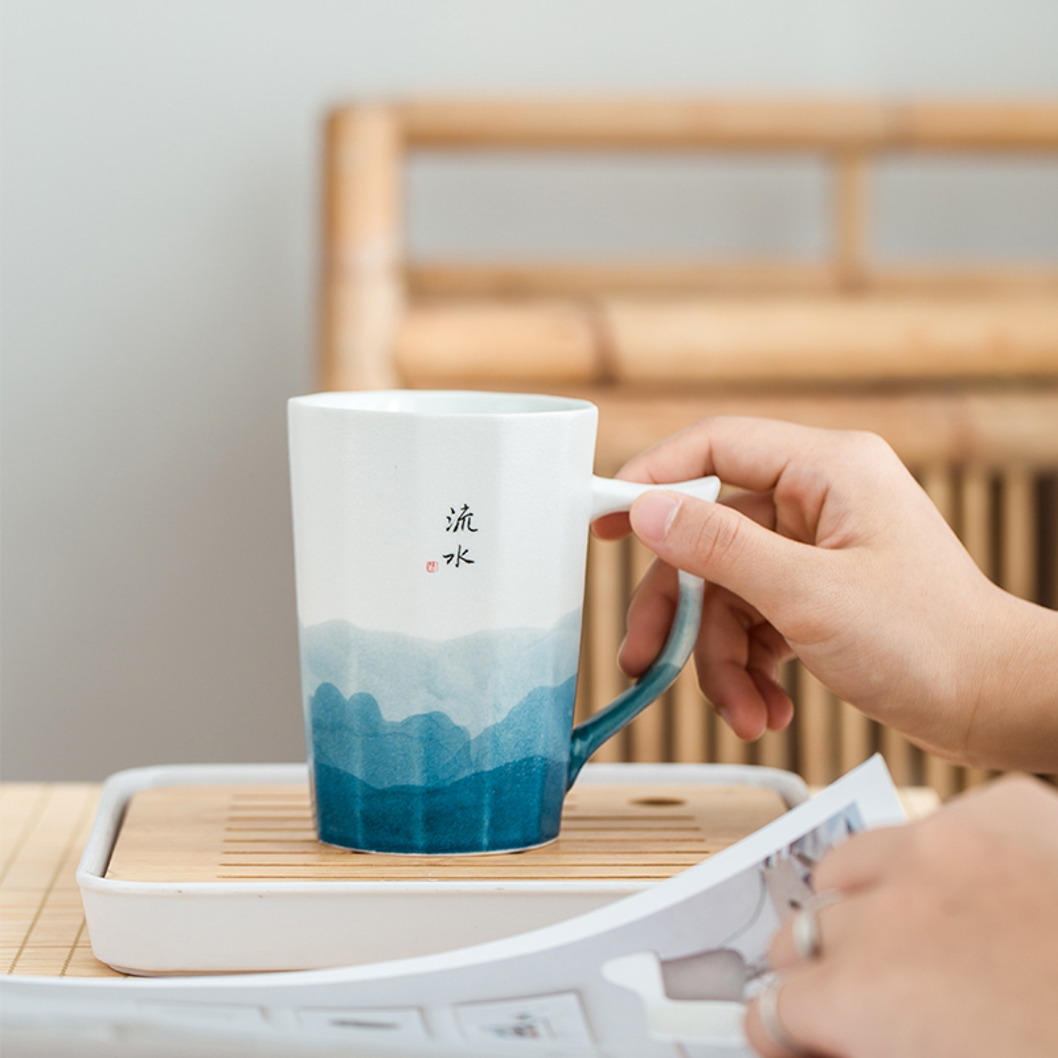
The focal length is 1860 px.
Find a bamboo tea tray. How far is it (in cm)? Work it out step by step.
Pixel: (378, 907)
Edges: (82, 892), (802, 796)
Size in the image = sqrt((802 - 82)**2 + (892 - 796)**2) = 726 px
Real size ~ 20.1 cm
Depth = focal length * real size / size in the image = 1860 * 20.1 / 726 = 51.5 cm
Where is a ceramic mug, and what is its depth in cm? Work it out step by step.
Pixel: (451, 612)
Edges: (451, 394), (451, 851)
Size in the image = 851 - 394 = 457 px
Real size ~ 12.8 cm
Depth = focal length * real size / size in the image = 1860 * 12.8 / 457 = 52.1 cm
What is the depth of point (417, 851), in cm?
52.6
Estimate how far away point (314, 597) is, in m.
0.527
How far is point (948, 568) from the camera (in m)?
0.570
